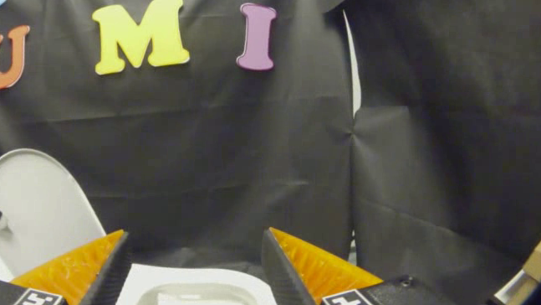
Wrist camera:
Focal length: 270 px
### how much deeper in the frame is the point at (310, 238) than the point at (371, 19)
In meters, please. Tell me briefly.
Close to 0.41 m.

### the black cloth wall at (203, 142) further than 0.7 m from cam
Yes

### How much distance separates the camera from the point at (10, 54)? In meters, please. Tell me briefly.
Roughly 0.73 m from the viewpoint.

